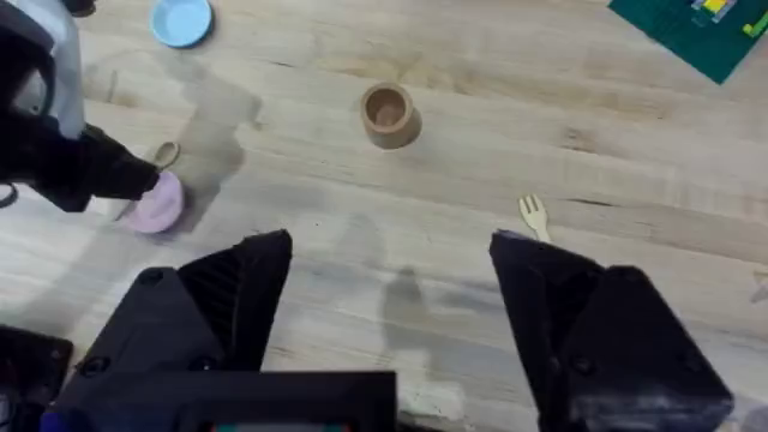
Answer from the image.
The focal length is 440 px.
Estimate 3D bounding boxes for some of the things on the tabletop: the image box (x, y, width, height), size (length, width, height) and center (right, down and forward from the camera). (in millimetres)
- brown wooden cup: [360, 83, 61, 67], [64, 59, 58], [7, -109, 499] mm

